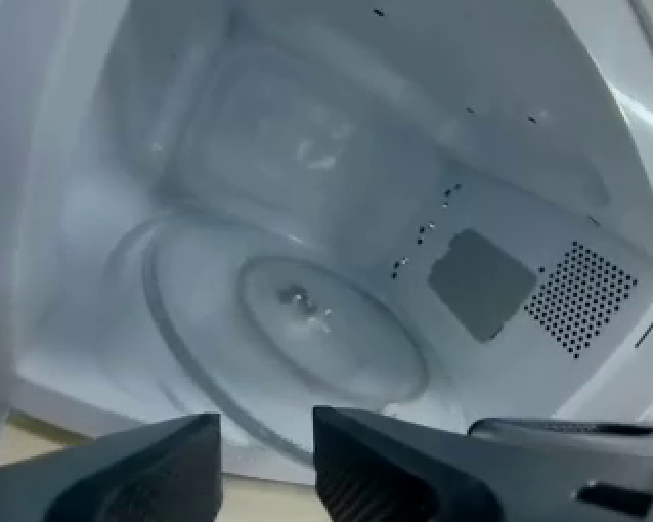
Q: Along the viewing direction, how far away is the point at [549, 299] in cm? Tell me briefly.
A: 21.8cm from the camera.
Q: Is the point at [467, 387] farther from the camera than the point at [332, 129], or is it the other way around? Answer in a sentence.
A: The more distant is the point at [332, 129].
Q: Please report the distance between the lens and the point at [195, 195]. I need it in cm. Answer in a sentence.
A: It's roughly 29.6cm from the lens.
Q: What's the distance from my viewpoint to the point at [246, 97] in cm? Tell me briefly.
A: Roughly 27.2cm.
Q: Work out how far the point at [484, 314] is from the camera's viewpoint. I need it in cm. Tell me briefly.
A: Roughly 25.9cm from the viewpoint.
Q: How far is the point at [199, 189] from where the picture was taken in cm? Tell me briefly.
A: Roughly 29.9cm.
Q: what is distance between the point at [199, 189] and the point at [484, 314]
I need it in cm. Tell me briefly.
A: roughly 29.6cm
